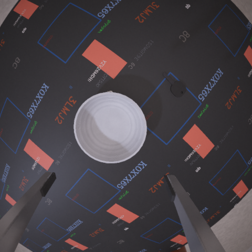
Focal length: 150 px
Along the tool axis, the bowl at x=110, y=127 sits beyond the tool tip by 13.7 centimetres.
